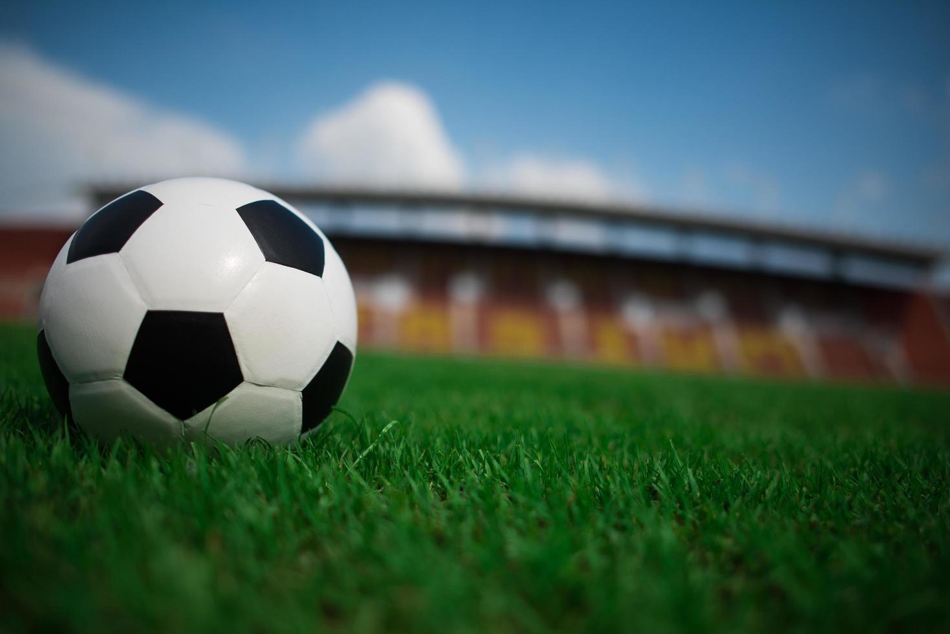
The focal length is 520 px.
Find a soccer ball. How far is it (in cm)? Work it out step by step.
Pixel: (196, 317)
Endpoints: (40, 320), (354, 315)
Apparent size = sqrt((354 - 40)^2 + (320 - 315)^2) = 314 px
True size: about 22.0 cm
Depth = focal length * true size / apparent size = 520 * 22.0 / 314 = 36.4 cm
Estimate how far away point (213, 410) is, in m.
0.355
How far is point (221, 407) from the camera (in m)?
0.358
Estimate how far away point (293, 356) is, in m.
0.380
